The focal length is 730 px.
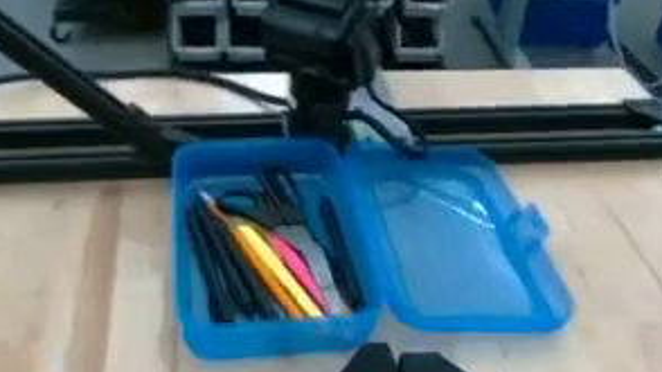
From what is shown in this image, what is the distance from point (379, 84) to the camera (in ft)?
2.397

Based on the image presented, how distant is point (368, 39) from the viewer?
23.89 inches

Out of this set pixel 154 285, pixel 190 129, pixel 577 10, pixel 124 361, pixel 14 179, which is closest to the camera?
pixel 124 361

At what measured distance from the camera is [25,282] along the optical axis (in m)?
0.525

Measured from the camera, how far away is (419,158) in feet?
2.125

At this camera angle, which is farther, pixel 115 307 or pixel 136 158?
pixel 136 158

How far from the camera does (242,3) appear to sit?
2.213 meters

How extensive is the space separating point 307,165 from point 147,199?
138 millimetres

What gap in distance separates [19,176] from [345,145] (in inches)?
11.00

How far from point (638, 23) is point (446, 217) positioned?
105.81 inches

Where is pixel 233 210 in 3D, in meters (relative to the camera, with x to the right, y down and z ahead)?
(-0.078, 0.020, 0.583)

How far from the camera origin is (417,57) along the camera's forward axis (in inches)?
94.62

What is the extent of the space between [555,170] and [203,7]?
1718 millimetres

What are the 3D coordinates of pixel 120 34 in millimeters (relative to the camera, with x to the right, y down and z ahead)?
(-735, -521, 2584)

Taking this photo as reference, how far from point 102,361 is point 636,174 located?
0.502 metres

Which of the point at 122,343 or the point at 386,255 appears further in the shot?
the point at 386,255

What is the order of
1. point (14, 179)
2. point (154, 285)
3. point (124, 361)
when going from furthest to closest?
point (14, 179)
point (154, 285)
point (124, 361)

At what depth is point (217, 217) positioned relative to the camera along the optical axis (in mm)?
572

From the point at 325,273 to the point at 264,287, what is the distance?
5.0 cm

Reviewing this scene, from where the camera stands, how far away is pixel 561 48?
287.1 cm

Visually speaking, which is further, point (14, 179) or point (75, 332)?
point (14, 179)

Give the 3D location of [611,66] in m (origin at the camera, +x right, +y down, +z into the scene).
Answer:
(1.017, -0.429, 2.714)

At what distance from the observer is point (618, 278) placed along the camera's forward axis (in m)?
0.569
